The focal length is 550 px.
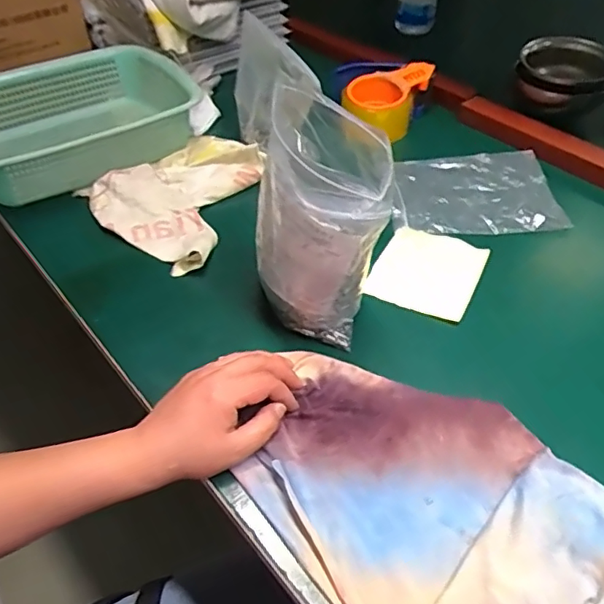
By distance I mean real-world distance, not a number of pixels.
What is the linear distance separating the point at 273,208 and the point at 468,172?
341 mm

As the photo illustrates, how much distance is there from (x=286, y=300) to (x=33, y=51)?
2.471ft

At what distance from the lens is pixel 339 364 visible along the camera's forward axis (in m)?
0.48

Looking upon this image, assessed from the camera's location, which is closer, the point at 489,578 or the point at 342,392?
the point at 489,578

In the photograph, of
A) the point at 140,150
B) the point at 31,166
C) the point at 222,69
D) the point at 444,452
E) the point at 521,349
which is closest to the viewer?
the point at 444,452

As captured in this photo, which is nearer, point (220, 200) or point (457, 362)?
point (457, 362)

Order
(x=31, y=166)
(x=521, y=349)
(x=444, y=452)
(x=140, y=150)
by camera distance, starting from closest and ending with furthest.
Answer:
1. (x=444, y=452)
2. (x=521, y=349)
3. (x=31, y=166)
4. (x=140, y=150)

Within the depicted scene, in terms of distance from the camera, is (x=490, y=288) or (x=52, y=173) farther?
(x=52, y=173)

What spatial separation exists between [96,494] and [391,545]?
0.694ft

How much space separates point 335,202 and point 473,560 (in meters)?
0.27

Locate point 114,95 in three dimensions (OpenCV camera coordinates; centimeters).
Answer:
(-27.7, -30.4, 81.2)

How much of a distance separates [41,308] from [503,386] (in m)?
1.43

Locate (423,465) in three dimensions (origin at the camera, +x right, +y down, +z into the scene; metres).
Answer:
(0.094, 0.126, 0.425)

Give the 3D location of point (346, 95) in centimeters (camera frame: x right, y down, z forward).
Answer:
(6.0, -27.7, 73.7)

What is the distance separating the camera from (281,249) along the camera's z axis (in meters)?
0.45

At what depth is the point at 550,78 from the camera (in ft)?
2.53

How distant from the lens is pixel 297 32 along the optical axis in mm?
912

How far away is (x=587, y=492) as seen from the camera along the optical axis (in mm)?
395

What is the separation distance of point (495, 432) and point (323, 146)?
10.48 inches

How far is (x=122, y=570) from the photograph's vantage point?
0.65 metres

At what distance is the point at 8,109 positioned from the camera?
76.1cm

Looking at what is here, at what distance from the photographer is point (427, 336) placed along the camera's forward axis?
520 mm

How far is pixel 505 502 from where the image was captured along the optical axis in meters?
0.40
